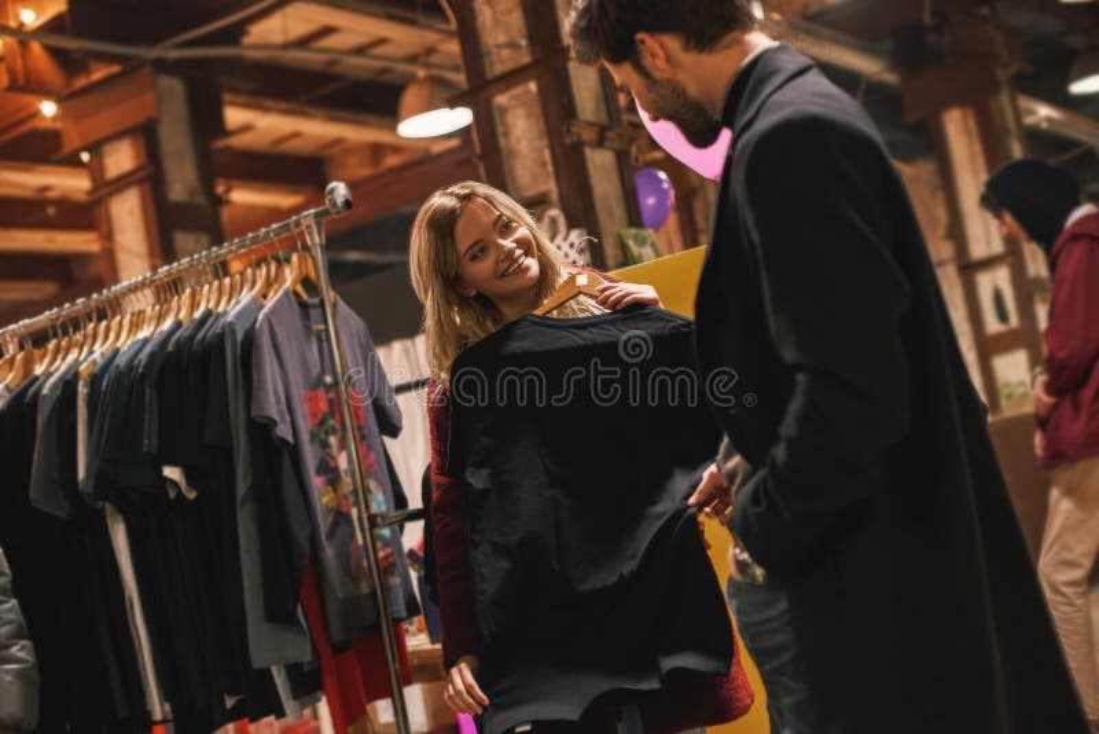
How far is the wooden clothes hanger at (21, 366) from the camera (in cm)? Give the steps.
Edge pixels: (30, 348), (14, 389)
Real span ≈ 15.3 cm
Apparent span = sqrt((30 - 14)^2 + (389 - 348)^2) = 44 px
Focal length ≈ 1130 px
Depth = focal length * real span / apparent span = 1130 * 15.3 / 44 = 392.9 cm
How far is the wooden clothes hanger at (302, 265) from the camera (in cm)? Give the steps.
Edge pixels: (301, 232), (306, 298)
Real span ≈ 19.5 cm
Apparent span = sqrt((306 - 301)^2 + (298 - 232)^2) = 66 px
Depth = focal length * real span / apparent span = 1130 * 19.5 / 66 = 333.9 cm
